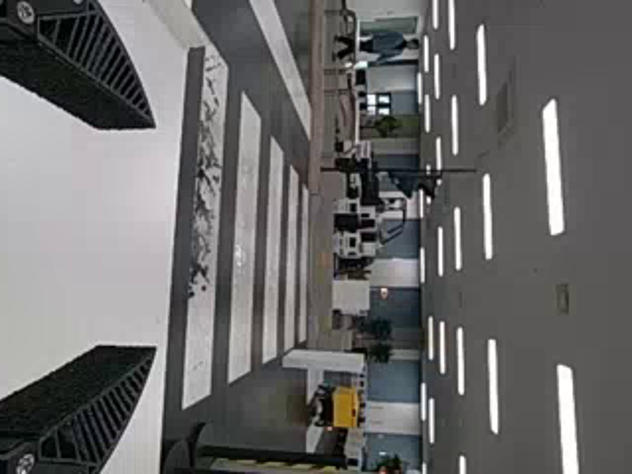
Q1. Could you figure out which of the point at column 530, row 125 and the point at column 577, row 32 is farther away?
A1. the point at column 530, row 125

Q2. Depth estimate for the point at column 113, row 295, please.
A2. about 52cm

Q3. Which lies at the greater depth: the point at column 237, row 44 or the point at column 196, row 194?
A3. the point at column 237, row 44

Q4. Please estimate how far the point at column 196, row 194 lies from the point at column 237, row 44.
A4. about 144cm

